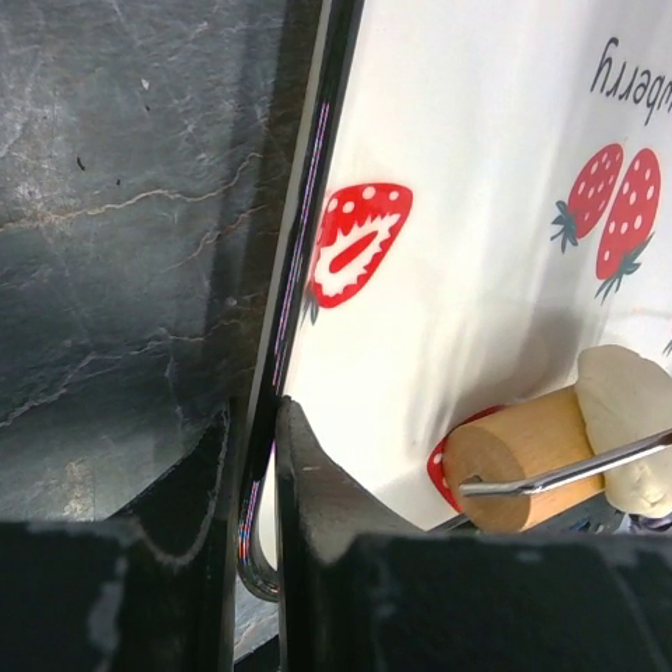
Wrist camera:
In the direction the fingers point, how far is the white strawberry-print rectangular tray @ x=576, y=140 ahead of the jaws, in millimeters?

roughly 92 mm

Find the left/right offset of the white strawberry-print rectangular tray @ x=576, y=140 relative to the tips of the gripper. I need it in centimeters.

10.3 cm right

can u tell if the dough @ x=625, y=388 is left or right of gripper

right

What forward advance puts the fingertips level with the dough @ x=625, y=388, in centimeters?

roughly 4.1 cm

